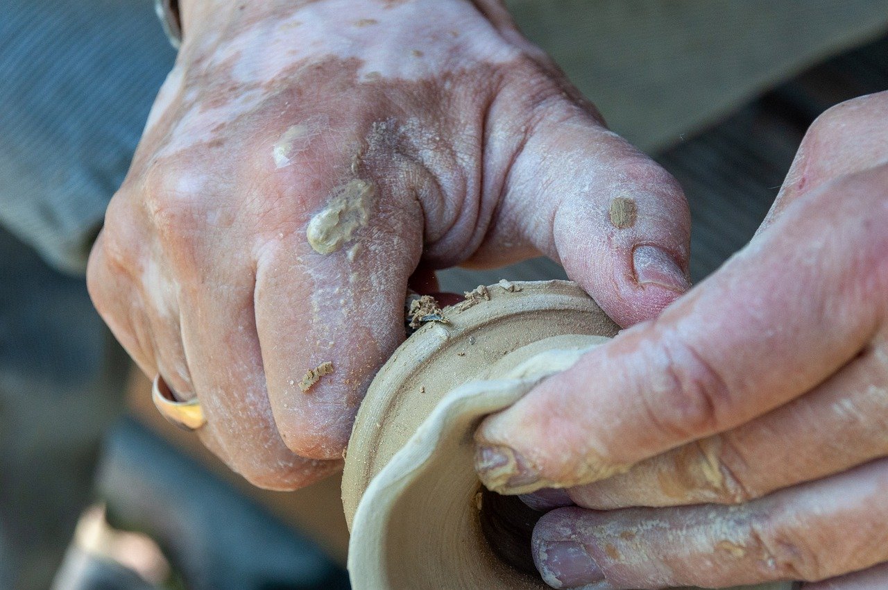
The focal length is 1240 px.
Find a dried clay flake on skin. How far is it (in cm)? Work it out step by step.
Position in the image: (341, 216)
Edges: (314, 250), (368, 182)
Span in the image = √((368 - 314)² + (250 - 182)²) = 87 px
True span ≈ 1.5 cm
Distance = focal length · true span / span in the image = 1240 · 1.5 / 87 = 21.4 cm
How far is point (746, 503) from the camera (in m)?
0.18
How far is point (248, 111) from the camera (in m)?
0.23
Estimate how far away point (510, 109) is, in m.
0.23
